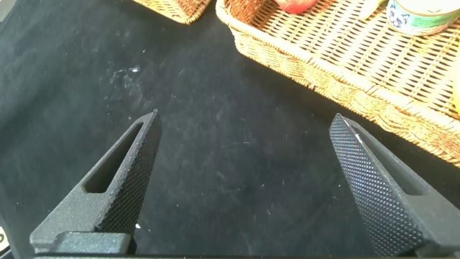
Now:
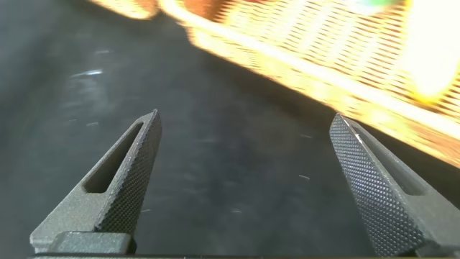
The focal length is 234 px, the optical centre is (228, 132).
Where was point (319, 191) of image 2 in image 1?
[353, 200]
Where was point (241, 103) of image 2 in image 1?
[277, 109]
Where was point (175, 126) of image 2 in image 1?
[210, 126]
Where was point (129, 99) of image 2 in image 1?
[166, 98]
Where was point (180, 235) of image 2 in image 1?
[208, 232]
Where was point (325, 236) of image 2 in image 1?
[357, 246]
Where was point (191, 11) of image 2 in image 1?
[236, 19]
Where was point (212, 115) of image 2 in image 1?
[248, 119]
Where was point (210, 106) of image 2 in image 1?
[246, 110]
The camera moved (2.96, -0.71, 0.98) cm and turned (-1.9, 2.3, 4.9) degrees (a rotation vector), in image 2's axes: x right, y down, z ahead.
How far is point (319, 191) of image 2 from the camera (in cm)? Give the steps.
Match in image 1: (353, 200)
Lens distortion: small
With the camera's turn undone = (353, 200) rotated by (1.9, -2.3, -4.9) degrees = (345, 180)
Disparity in x = 345 - 319 = 26 px
Pixels from centre = 345 - 228 = 117 px
Depth = (focal length × move right - pixels from centre × move ahead) / disparity = (234 × 2.96 - 117 × 0.98) / 26 = (692.64 - 114.66) / 26 = 577.98 / 26 = 22.2 cm
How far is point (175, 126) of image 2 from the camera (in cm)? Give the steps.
Match in image 1: (210, 126)
Lens distortion: small
With the camera's turn undone = (210, 126) rotated by (1.9, -2.3, -4.9) degrees = (200, 120)
Disparity in x = 200 - 175 = 25 px
Pixels from centre = 200 - 228 = -28 px
Depth = (focal length × move right - pixels from centre × move ahead) / disparity = (234 × 2.96 - (-28) × 0.98) / 25 = (692.64 - (-27.44)) / 25 = 720.08 / 25 = 28.8 cm
